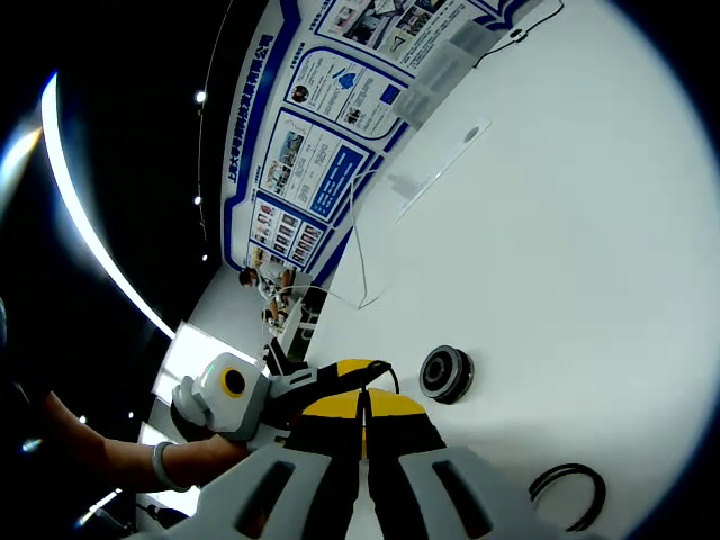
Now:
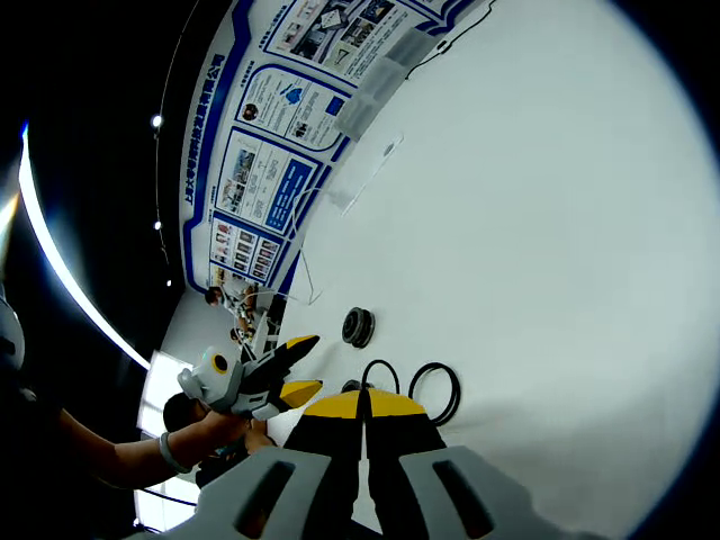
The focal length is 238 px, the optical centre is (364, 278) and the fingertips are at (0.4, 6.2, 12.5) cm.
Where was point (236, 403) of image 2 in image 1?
[255, 438]
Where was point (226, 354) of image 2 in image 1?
[244, 370]
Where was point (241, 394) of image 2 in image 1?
[263, 424]
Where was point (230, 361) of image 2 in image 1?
[249, 380]
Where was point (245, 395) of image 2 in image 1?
[270, 428]
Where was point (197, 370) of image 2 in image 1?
[200, 387]
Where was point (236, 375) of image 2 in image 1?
[257, 398]
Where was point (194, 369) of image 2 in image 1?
[197, 383]
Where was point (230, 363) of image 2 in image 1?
[248, 383]
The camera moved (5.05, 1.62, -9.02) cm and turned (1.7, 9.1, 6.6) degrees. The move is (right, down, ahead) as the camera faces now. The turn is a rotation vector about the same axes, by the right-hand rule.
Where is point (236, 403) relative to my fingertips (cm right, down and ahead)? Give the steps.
Same point in image 1: (255, 438)
Lens distortion: too large to triangulate
Estimated depth ≈ 24.5 cm
Right of the camera ≈ -16.4 cm
Down from the camera ≈ 16.1 cm
From the fingertips = (right, down, depth) - fingertips = (-16.4, 16.1, 24.5) - (0.4, 6.2, 12.5) = (-16.8, 9.9, 12.0) cm
Would the fingertips close on that exact spot? no
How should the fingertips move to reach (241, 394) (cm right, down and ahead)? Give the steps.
Same point in image 1: (263, 424)
Lens distortion: too large to triangulate
Estimated depth ≈ 25.6 cm
Right of the camera ≈ -16.1 cm
Down from the camera ≈ 15.2 cm
From the fingertips = (right, down, depth) - fingertips = (-16.1, 15.2, 25.6) - (0.4, 6.2, 12.5) = (-16.5, 9.0, 13.1) cm
Would the fingertips close on that exact spot? no
